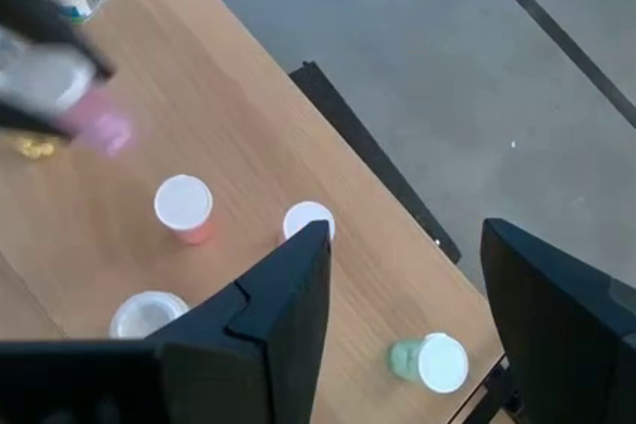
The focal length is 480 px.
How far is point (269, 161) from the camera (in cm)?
31.6
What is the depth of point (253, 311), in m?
0.07
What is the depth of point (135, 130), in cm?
30.2
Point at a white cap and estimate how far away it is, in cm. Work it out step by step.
Pixel: (442, 356)
Opposite edges: (418, 363), (468, 363)
Span in pixels = 468 − 418 = 50 px
Physical span ≈ 2.5 cm
Depth = focal length × physical span ÷ span in pixels = 480 × 2.5 ÷ 50 = 24.0 cm
